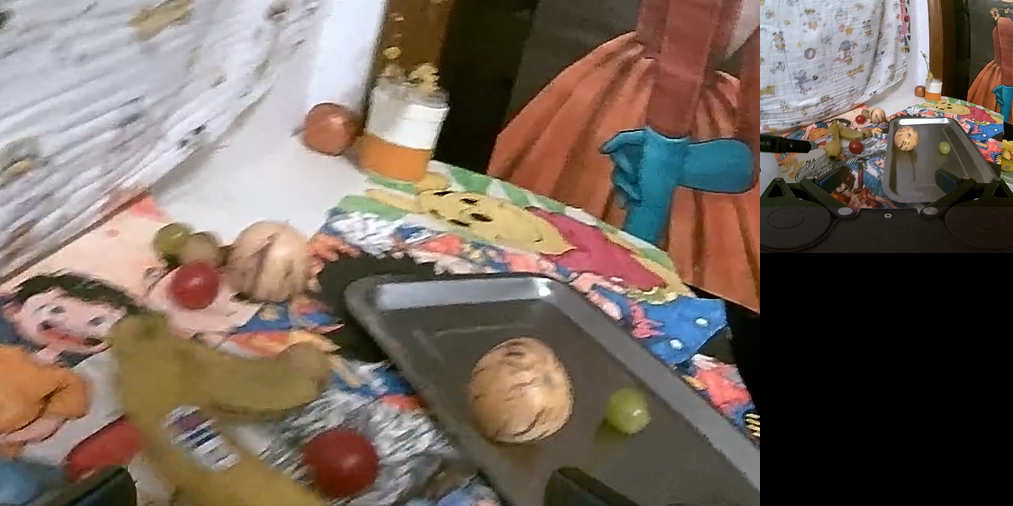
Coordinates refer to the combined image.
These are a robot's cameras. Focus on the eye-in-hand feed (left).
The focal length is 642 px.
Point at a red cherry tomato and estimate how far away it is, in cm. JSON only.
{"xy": [338, 460], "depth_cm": 25.4}
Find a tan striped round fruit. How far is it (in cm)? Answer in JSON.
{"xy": [520, 391], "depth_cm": 30.4}
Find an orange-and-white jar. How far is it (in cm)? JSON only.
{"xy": [404, 133], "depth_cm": 66.6}
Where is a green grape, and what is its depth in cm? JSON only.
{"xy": [628, 409], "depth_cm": 35.0}
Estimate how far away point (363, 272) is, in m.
0.475
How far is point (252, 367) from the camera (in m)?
0.286
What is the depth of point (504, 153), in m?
0.956
